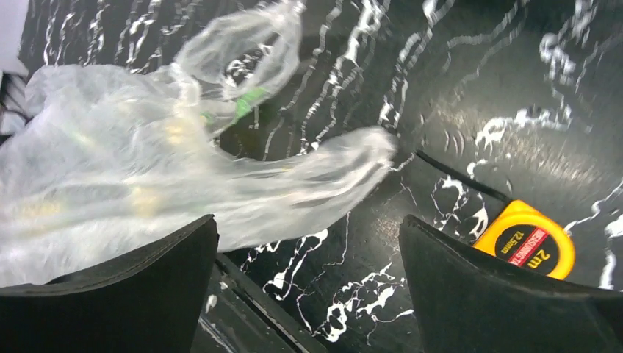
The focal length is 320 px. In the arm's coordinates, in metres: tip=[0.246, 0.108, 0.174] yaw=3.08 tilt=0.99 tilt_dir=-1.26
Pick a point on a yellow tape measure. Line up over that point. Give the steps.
Yellow tape measure: at (525, 239)
Going straight down, the gripper lands at: (394, 202)
Gap right in the picture ≈ 0.101 m
Gap up in the picture ≈ -0.024 m
Picture right, in the arm's axes = (cos(yaw), sin(yaw)) = (cos(3.08), sin(3.08)) = (-0.998, 0.062)
Picture up, in the arm's axes = (-sin(yaw), cos(yaw)) = (-0.062, -0.998)
Move = gap right * picture right + gap up * picture up = 0.101 * (-0.998, 0.062) + (-0.024) * (-0.062, -0.998) = (-0.099, 0.030) m
Goal = tip + move = (0.246, 0.108) + (-0.099, 0.030) = (0.147, 0.138) m
Length of the move = sqrt((-0.099)^2 + 0.030^2) = 0.103 m
Already lined up (within 0.02 m)? 0.103 >= 0.02, so no
